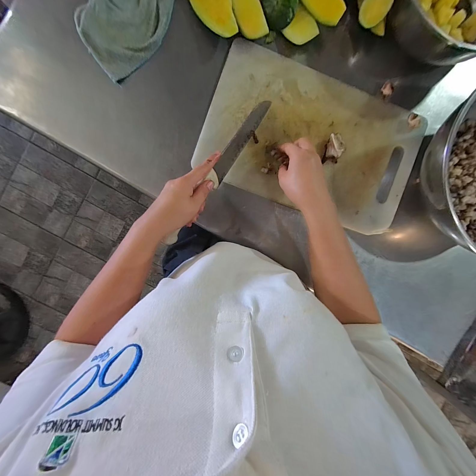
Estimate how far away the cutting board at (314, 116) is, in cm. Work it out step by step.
Opposite edges: (210, 102), (409, 177)
Actual size ≈ 38.8 cm
Size in the image = √((409 − 210)² + (177 − 102)²) = 213 px
Focal length ≈ 210 px
Depth = focal length × actual size ÷ size in the image = 210 × 38.8 ÷ 213 = 38.3 cm
